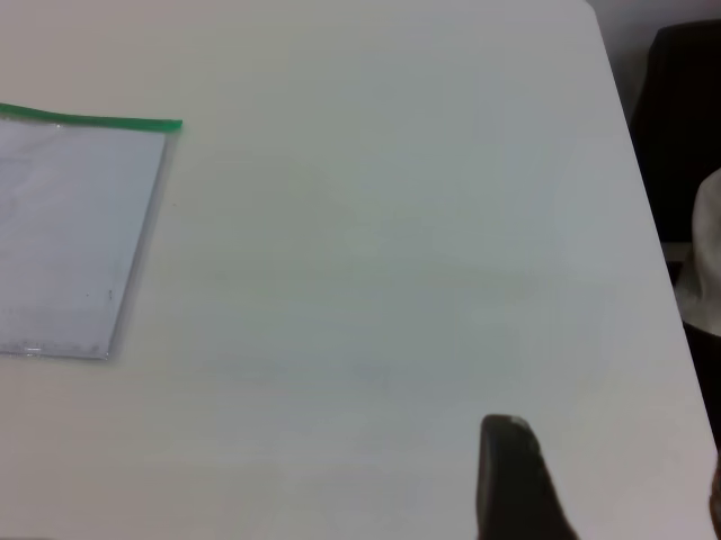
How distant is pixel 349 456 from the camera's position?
46.8 cm

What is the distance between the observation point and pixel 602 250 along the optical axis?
57.6 centimetres

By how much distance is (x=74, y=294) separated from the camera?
519 mm

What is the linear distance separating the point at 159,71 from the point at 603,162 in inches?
16.54

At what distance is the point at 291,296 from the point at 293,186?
11.0 cm

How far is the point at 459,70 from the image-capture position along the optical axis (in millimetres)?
680

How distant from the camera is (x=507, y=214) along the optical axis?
0.589 metres

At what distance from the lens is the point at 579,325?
536mm

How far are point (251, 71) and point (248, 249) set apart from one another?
0.205 meters

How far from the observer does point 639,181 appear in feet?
2.033

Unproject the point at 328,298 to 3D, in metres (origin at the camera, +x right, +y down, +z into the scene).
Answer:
(-0.020, 0.018, 0.533)

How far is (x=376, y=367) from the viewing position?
50.4 cm

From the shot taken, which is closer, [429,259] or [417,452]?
[417,452]

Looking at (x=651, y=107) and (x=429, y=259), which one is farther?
(x=651, y=107)

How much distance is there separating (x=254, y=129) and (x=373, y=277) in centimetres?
18.5

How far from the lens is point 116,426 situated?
1.536 feet

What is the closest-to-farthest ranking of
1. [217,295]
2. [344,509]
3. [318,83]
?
[344,509], [217,295], [318,83]

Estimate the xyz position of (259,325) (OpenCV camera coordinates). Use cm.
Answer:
(-7.1, 3.8, 51.6)

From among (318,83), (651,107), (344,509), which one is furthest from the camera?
(651,107)

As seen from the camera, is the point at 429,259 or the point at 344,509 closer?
the point at 344,509

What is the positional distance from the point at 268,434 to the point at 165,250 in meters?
0.175

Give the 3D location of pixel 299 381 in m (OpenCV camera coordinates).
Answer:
(-0.040, 0.077, 0.494)

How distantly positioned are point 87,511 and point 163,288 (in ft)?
0.550
